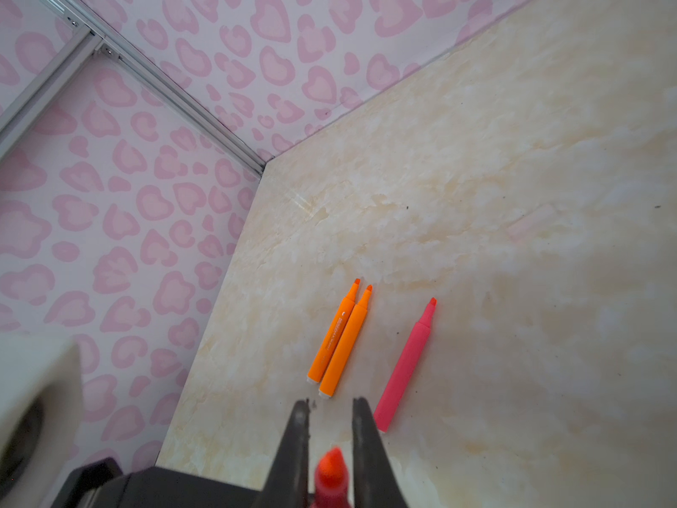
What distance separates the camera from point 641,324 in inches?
7.26

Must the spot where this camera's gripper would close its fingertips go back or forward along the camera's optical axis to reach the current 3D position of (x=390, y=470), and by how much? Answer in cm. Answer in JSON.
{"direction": "back", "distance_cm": 3.0}

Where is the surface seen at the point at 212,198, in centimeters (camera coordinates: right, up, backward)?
(-31.4, 12.9, -69.5)

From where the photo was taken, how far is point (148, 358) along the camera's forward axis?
0.554 m

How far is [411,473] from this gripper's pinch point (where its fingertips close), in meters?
0.184

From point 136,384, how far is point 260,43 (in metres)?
0.648

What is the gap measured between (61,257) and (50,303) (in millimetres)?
75

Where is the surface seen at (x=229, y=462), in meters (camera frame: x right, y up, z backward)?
(-0.141, -0.251, -0.358)

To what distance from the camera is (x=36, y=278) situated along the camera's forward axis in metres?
0.450

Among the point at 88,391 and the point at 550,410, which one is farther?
the point at 88,391

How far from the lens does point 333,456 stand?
0.225ft

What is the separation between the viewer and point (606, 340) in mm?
191

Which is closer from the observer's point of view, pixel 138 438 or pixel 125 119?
pixel 138 438

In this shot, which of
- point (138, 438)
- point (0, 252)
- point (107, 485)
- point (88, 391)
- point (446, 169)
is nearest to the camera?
point (107, 485)

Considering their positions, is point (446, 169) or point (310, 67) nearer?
point (446, 169)

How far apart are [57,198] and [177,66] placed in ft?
1.110

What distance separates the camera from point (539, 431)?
192 mm

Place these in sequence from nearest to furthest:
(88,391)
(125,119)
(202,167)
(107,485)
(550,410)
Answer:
(107,485) → (550,410) → (88,391) → (125,119) → (202,167)

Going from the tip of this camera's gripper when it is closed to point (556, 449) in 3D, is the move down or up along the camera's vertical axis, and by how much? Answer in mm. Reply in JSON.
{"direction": "down", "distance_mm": 64}

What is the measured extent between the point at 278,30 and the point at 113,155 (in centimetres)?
39.3

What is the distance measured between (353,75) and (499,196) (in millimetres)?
381

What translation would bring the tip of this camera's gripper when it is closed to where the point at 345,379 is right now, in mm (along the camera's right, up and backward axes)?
(11, -74, -209)

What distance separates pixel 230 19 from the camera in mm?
492

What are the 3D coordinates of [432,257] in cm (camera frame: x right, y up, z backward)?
(9.7, -0.3, -30.0)

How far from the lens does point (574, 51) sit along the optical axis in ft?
0.977

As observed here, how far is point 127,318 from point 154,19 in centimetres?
53.2

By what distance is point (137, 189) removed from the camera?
576 millimetres
